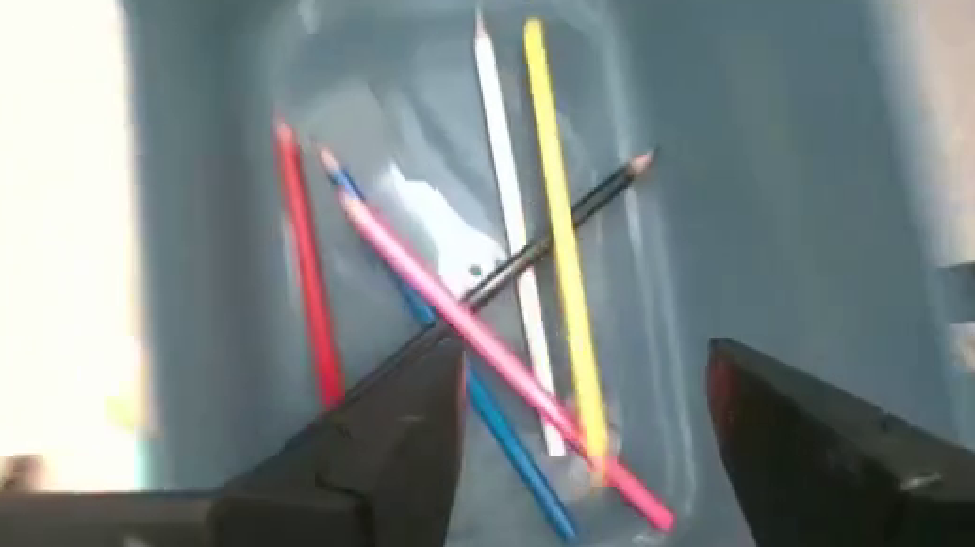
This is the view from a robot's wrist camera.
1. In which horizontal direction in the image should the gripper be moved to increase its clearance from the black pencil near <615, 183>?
Left
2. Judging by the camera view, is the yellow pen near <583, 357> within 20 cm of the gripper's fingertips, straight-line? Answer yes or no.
Yes
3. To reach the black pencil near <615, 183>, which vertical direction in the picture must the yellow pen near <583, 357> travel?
Up
